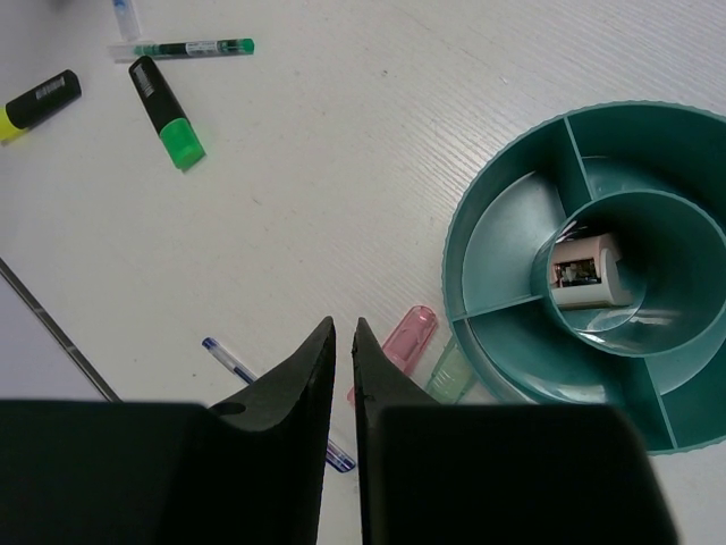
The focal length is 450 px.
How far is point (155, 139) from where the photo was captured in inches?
14.83

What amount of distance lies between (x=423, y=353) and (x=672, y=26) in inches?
9.93

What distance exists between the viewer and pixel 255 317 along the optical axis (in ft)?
1.122

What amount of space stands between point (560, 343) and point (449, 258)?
0.312 ft

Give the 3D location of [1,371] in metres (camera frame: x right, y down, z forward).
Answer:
(-0.344, 0.088, 0.417)

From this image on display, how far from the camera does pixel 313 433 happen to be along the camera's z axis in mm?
104

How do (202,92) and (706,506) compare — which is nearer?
(706,506)

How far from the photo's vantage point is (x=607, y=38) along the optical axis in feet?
0.906

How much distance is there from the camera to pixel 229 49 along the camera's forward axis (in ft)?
1.154

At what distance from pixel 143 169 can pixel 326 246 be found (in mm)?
184

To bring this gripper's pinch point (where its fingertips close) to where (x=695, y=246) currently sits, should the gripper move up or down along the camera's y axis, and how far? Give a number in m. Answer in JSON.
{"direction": "up", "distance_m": 0.029}

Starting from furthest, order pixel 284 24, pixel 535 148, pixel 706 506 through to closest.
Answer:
pixel 284 24 > pixel 706 506 > pixel 535 148

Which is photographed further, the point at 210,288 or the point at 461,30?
the point at 210,288

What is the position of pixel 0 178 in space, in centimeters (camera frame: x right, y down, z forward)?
(-35.7, -9.9, 43.2)

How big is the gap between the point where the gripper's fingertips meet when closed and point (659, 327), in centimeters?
14.0

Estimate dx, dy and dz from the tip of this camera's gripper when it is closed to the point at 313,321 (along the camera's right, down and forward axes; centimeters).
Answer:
(-3.0, 1.5, 17.8)

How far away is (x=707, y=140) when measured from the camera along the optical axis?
0.624 feet

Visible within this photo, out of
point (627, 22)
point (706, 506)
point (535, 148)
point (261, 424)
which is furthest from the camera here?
point (627, 22)

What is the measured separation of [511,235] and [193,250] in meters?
0.246

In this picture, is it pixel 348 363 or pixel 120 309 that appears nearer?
pixel 348 363

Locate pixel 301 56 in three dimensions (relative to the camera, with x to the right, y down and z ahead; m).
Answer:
(-0.048, -0.171, 0.338)

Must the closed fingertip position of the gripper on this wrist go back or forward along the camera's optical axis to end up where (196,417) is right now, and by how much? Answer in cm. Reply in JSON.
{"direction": "back", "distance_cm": 11.0}

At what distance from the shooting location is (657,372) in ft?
0.770

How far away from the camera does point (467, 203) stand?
21.6 centimetres

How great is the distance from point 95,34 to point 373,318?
366mm

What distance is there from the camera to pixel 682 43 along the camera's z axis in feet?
0.866

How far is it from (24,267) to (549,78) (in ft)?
1.569
